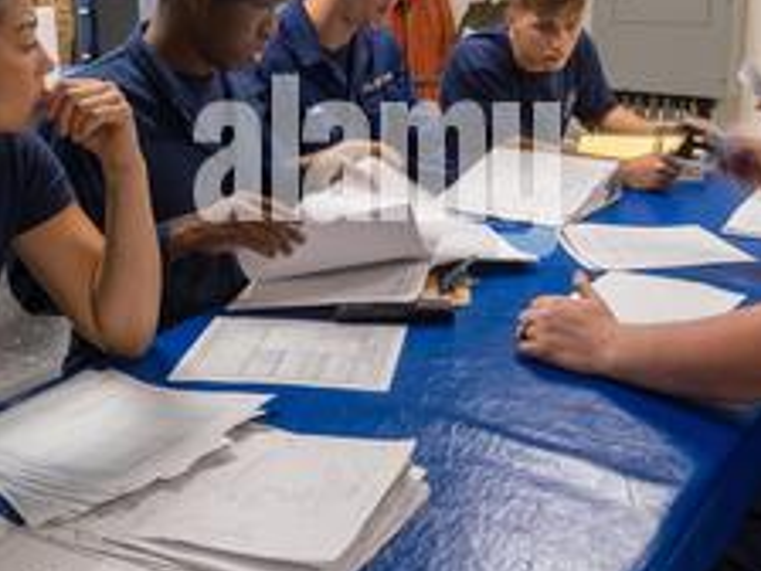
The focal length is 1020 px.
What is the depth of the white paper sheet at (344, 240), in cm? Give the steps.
Opposite edges: (238, 258), (421, 231)
Physical size ≈ 29.0 cm
Size in pixels = sqrt((421 - 238)^2 + (258 - 231)^2) = 185 px
Distance from the camera = focal length * physical size / size in pixels = 1020 * 29.0 / 185 = 159.9 cm
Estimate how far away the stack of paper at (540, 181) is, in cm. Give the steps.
Opposite edges: (459, 176), (608, 196)
Physical size ≈ 33.5 cm
Size in pixels = sqrt((608 - 459)^2 + (196 - 176)^2) = 150 px
Distance from the camera = focal length * physical size / size in pixels = 1020 * 33.5 / 150 = 227.8 cm
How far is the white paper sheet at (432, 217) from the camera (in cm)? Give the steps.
Opposite edges: (321, 189), (536, 261)
Physical size ≈ 39.2 cm
Size in pixels = sqrt((536 - 321)^2 + (261 - 189)^2) = 227 px
Distance from the camera = focal length * physical size / size in pixels = 1020 * 39.2 / 227 = 176.1 cm
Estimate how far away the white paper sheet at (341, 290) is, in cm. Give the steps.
Opposite edges: (238, 295), (427, 282)
Physical size ≈ 29.4 cm
Size in pixels = sqrt((427 - 238)^2 + (295 - 282)^2) = 189 px
Distance from the camera = focal length * physical size / size in pixels = 1020 * 29.4 / 189 = 158.7 cm
